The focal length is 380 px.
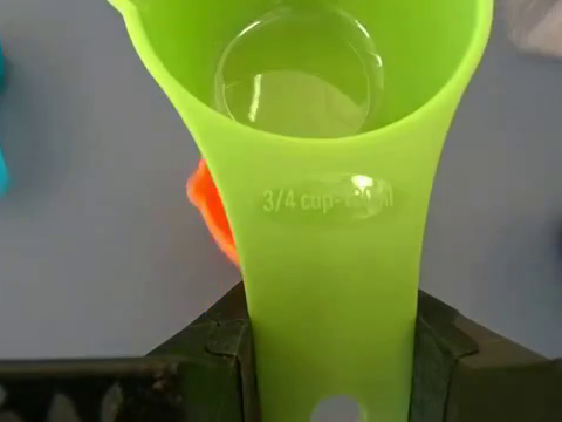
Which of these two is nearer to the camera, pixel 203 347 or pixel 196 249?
pixel 203 347

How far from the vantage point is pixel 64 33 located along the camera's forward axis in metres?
0.26

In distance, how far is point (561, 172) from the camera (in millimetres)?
271

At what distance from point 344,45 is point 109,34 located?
0.730 feet

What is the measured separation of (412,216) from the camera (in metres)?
0.07

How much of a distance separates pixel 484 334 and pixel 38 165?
9.72 inches

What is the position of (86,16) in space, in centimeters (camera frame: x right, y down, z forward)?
(-13.5, -13.4, 26.3)

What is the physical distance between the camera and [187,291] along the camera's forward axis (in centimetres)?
21.5

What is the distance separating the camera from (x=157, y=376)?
3.5 centimetres

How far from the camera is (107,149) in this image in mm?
235

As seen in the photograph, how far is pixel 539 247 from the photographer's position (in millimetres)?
250

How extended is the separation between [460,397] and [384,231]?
0.03 meters

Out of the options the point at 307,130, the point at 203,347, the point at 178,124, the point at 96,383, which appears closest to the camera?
the point at 96,383

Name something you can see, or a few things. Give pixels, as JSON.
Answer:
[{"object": "green cup", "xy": [317, 141]}]

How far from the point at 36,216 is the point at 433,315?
0.22 meters

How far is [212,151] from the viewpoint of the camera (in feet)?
0.22

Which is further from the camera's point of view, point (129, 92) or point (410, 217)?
point (129, 92)

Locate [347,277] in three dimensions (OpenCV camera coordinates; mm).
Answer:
(13, 13, 72)
